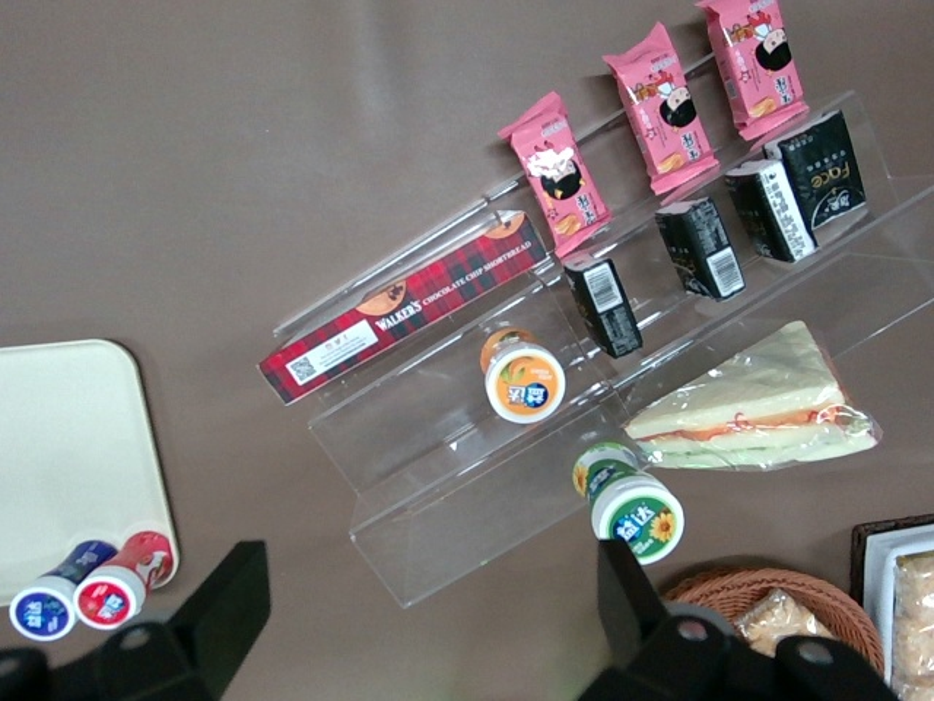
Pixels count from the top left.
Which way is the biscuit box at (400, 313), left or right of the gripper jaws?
left
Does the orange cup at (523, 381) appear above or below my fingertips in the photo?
above
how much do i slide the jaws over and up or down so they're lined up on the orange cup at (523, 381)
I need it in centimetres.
right by 4.3 cm, then up by 0.2 cm
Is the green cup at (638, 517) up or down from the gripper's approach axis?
down
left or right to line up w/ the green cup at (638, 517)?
right
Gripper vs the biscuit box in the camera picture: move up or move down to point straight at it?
up
